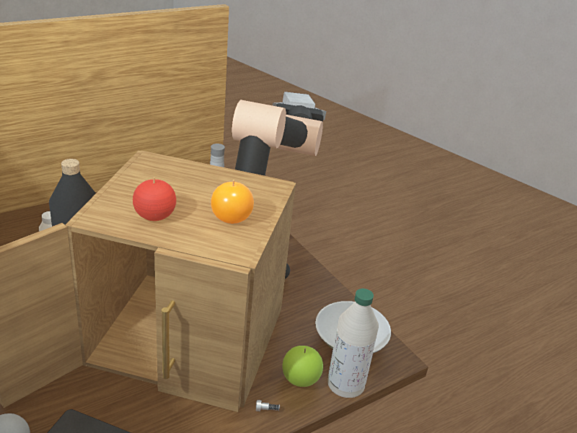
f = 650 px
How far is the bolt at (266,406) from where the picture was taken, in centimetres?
Depth: 111.8 cm.
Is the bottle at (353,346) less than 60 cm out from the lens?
no
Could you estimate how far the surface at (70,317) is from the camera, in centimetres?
Estimated at 109.5 cm.
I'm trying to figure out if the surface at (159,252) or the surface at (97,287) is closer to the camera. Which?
The surface at (159,252), I think.
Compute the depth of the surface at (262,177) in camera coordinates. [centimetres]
It's roughly 118.3 cm from the lens.
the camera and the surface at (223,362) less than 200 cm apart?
yes
